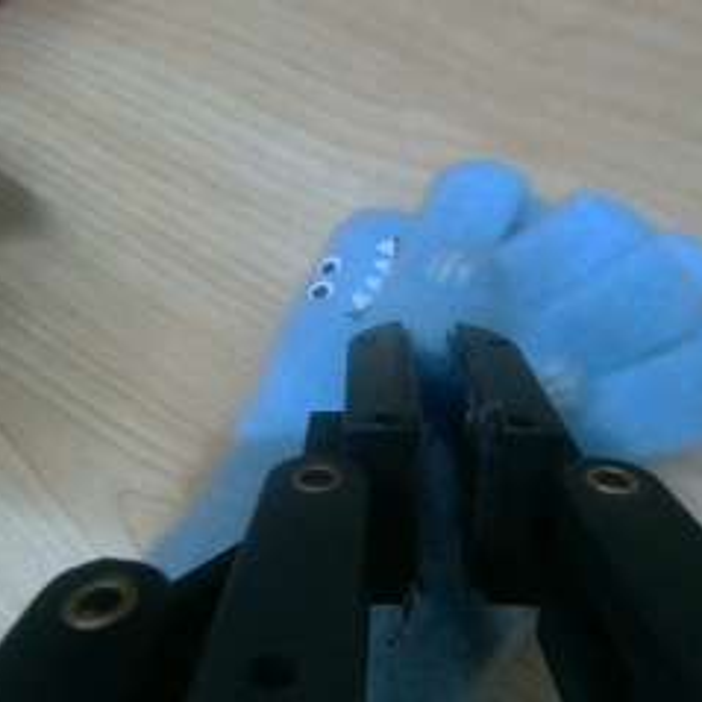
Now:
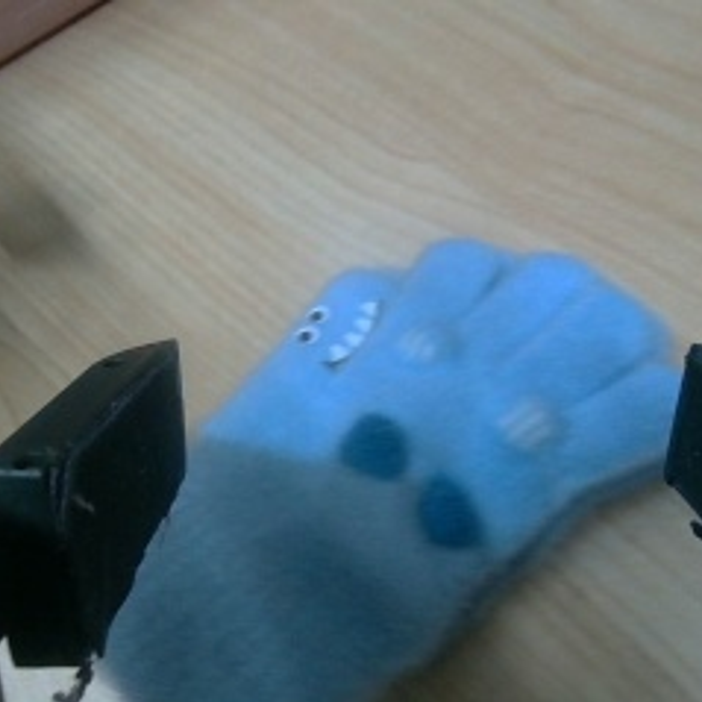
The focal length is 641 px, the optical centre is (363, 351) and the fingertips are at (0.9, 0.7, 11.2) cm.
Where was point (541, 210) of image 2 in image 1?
[550, 143]
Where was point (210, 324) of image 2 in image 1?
[216, 313]
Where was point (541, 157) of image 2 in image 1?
[540, 85]
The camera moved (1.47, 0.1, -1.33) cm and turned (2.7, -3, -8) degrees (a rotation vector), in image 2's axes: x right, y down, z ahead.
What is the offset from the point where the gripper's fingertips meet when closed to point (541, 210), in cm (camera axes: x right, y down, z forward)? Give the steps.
Same point in image 1: (550, 143)
Lens distortion: small
Without the rotation = (550, 143) rotated by (-2.7, 3, 8) degrees = (610, 203)
Shift in x = 610 - 541 = 69 px
Pixels from centre = 610 - 363 = 247 px
Depth = (focal length · move right - pixels from centre · move ahead) / shift = (641 · 1.47 - 247 · (-1.33)) / 69 = (942.27 - (-328.51)) / 69 = 1270.78 / 69 = 18.4 cm
Right of the camera = (x - centre x) · depth / focal length = (541 - 363) · 18.4 / 641 = 5.1 cm
Down from the camera = (y - centre y) · depth / focal length = (210 - 351) · 18.4 / 641 = -4.0 cm
From the fingertips = (right, down, depth) - fingertips = (5.1, -4.0, 18.4) - (0.9, 0.7, 11.2) = (4.2, -4.7, 7.2) cm
Would closing now pinch that exact spot? no
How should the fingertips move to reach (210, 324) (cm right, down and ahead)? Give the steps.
Same point in image 1: (216, 313)
Lens distortion: small
Without the rotation = (216, 313) rotated by (-2.7, 3, 8) degrees = (256, 326)
Shift in x = 256 - 210 = 46 px
Pixels from centre = 256 - 363 = -107 px
Depth = (focal length · move right - pixels from centre · move ahead) / shift = (641 · 1.47 - (-107) · (-1.33)) / 46 = (942.27 - 142.31) / 46 = 799.96 / 46 = 17.4 cm
Right of the camera = (x - centre x) · depth / focal length = (210 - 363) · 17.4 / 641 = -4.2 cm
Down from the camera = (y - centre y) · depth / focal length = (324 - 351) · 17.4 / 641 = -0.7 cm
From the fingertips = (right, down, depth) - fingertips = (-4.2, -0.7, 17.4) - (0.9, 0.7, 11.2) = (-5.1, -1.4, 6.2) cm
Would closing now pinch that exact spot? no
